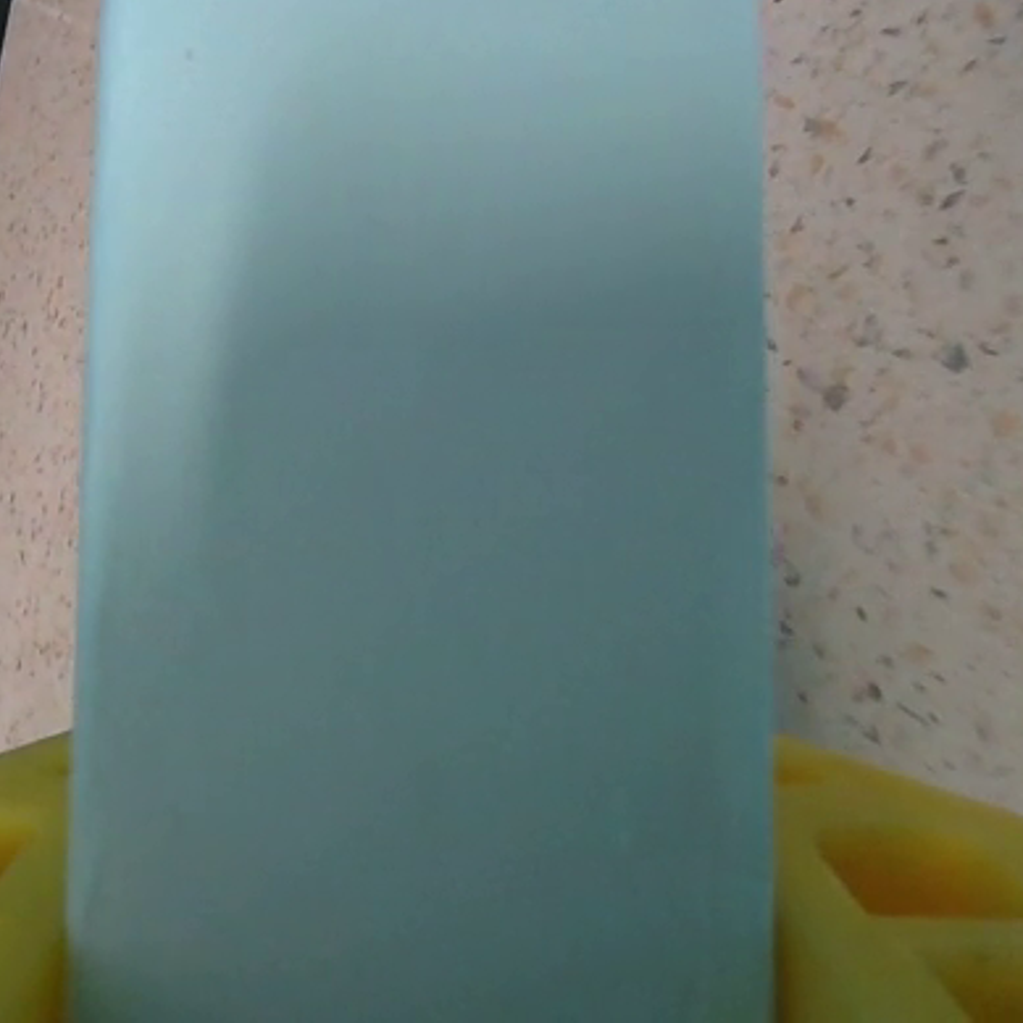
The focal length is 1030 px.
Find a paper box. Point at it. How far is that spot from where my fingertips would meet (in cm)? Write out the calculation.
Where the fingertips would meet: at (429, 766), depth ≈ 9.3 cm
Paper box: at (416, 366), depth ≈ 5.9 cm
Forward = object depth - fingertip depth = 5.9 - 9.3 = -3.4 cm
Right of the fingertips ≈ -0.1 cm
Down from the fingertips ≈ -3.6 cm
Total distance = √(forward² + right² + down²) = √((-3.4)² + (-0.1)² + (-3.6)²) = 5.0 cm
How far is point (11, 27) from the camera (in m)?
0.39
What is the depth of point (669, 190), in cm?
6.0
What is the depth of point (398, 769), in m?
0.06
